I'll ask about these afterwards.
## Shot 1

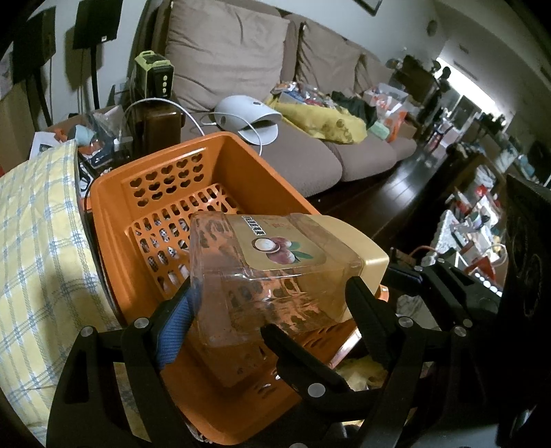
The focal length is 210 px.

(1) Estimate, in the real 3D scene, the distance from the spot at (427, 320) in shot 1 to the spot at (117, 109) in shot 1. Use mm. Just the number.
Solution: 1039
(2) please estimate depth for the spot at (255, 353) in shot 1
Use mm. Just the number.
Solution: 219
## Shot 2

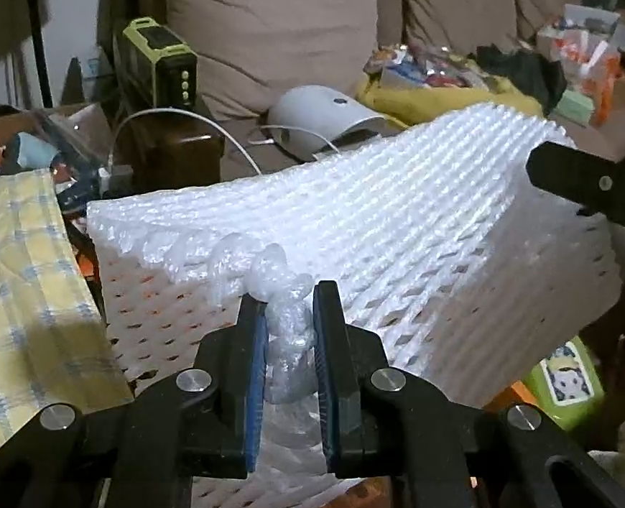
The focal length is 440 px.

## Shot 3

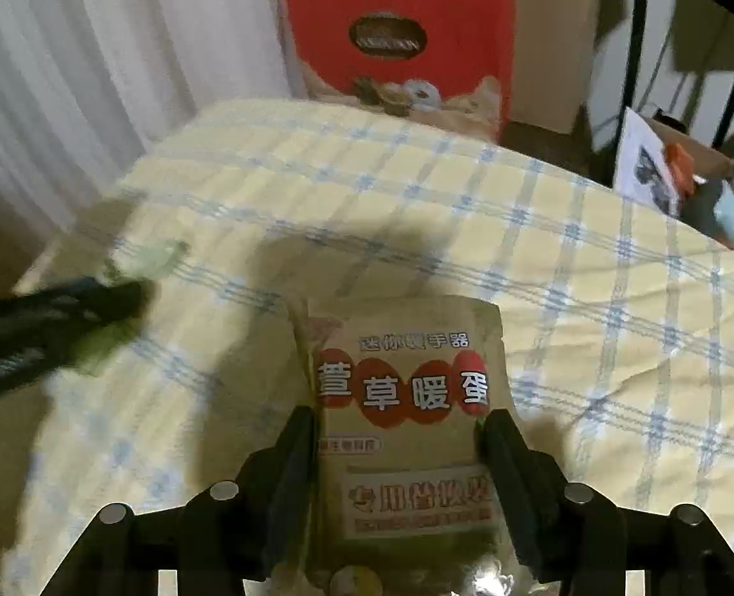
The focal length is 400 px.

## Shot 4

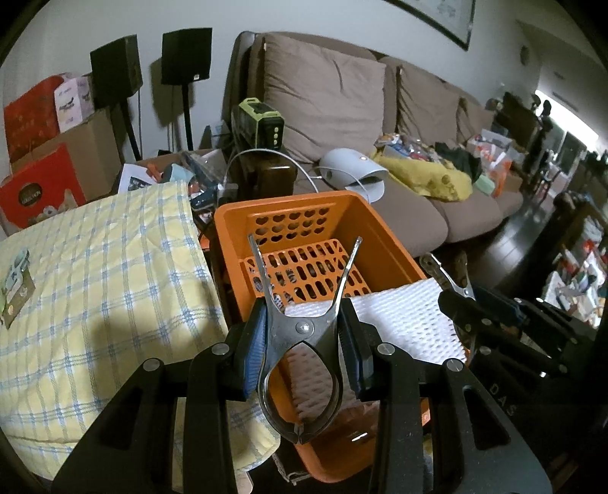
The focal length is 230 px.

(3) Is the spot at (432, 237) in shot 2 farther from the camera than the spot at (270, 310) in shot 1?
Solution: yes
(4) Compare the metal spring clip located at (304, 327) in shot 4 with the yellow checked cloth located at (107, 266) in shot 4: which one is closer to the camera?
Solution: metal spring clip
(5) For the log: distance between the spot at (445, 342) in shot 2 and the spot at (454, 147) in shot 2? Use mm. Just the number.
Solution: 82
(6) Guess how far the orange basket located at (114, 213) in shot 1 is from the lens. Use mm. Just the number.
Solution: 241
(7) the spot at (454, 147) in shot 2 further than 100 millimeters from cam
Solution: yes
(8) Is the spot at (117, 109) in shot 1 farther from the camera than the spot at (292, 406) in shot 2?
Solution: yes
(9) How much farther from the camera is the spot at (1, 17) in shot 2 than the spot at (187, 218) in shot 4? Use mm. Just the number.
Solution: 502
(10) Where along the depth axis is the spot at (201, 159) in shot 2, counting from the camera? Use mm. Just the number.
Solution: 487
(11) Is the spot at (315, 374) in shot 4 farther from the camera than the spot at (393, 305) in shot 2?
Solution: yes
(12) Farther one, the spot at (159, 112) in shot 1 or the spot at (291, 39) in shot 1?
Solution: spot at (291, 39) in shot 1
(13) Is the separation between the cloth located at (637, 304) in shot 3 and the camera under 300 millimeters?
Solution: yes
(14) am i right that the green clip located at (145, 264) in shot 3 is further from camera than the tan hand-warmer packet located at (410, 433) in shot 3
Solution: yes
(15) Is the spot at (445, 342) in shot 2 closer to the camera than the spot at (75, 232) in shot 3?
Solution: yes
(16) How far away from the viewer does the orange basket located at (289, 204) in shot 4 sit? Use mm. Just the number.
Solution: 338
